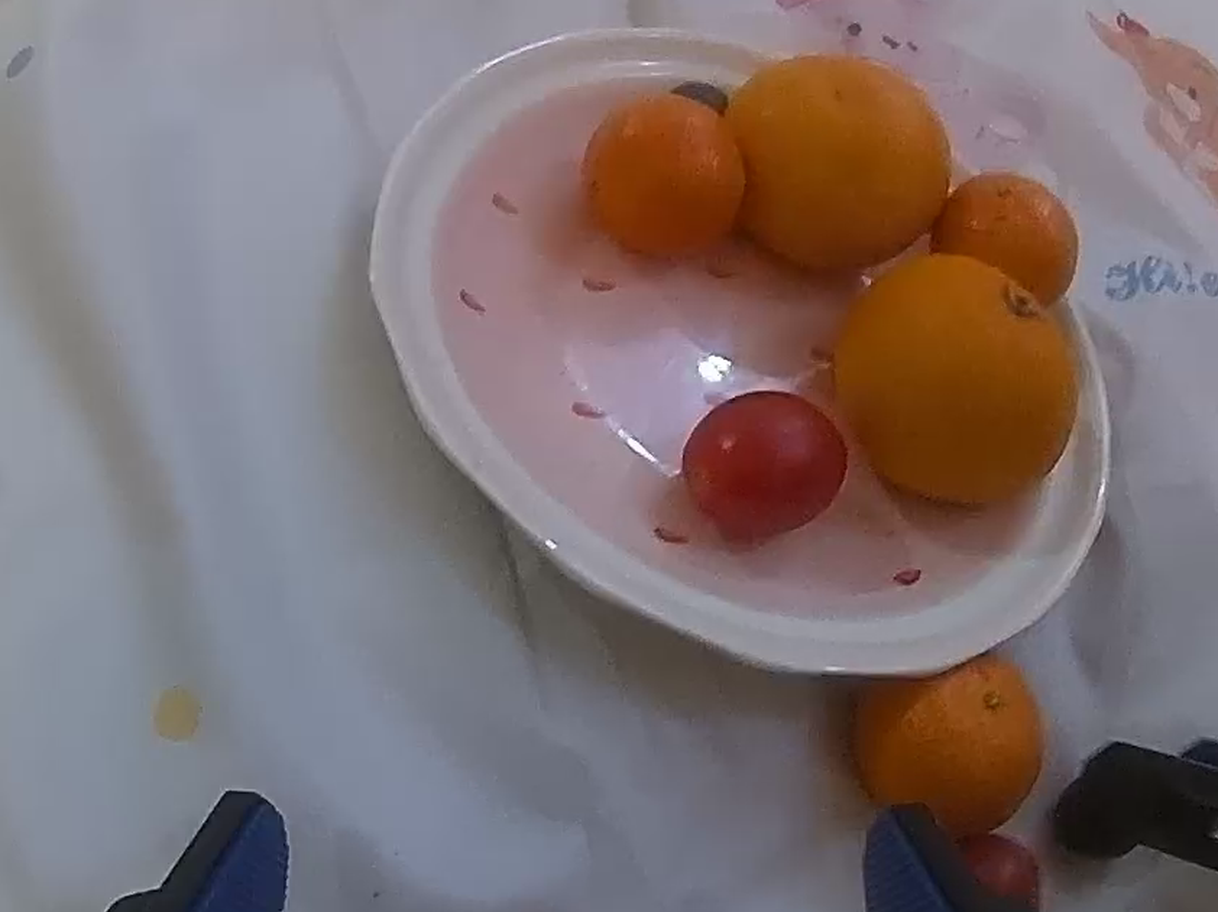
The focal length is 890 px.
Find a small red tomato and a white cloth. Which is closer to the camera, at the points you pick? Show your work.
Small red tomato: at (764, 460), depth: about 18.6 cm
White cloth: at (113, 454), depth: about 16.3 cm
Depths: 16.3 < 18.6
Closer: white cloth
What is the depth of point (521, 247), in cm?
21.6
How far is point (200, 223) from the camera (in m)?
0.185
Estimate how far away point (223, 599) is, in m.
0.160
